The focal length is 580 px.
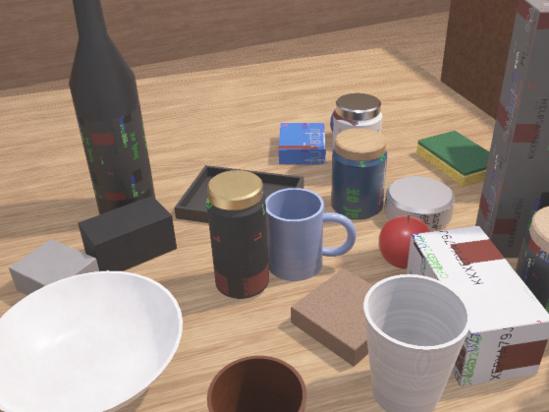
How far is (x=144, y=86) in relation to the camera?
114.3 centimetres

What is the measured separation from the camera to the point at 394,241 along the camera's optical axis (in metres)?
0.638

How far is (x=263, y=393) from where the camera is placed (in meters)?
0.477

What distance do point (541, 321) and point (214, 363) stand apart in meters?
0.297

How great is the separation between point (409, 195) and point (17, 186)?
553 millimetres

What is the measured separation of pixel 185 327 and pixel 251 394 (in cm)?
14.7

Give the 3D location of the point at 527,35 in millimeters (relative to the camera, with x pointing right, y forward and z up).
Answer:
(239, 547, 161)

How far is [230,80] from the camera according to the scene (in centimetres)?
115.5

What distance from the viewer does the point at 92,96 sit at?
2.140 ft

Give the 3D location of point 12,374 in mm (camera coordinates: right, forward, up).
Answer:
(-238, 532, -152)

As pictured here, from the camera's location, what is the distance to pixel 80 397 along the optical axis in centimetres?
52.9

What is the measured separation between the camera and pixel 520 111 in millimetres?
573

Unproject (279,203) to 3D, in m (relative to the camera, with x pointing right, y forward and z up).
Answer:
(0.005, 0.665, 0.004)

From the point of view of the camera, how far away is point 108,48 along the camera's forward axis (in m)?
0.648

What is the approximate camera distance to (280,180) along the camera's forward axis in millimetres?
815

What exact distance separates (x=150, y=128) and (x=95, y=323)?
1.521ft
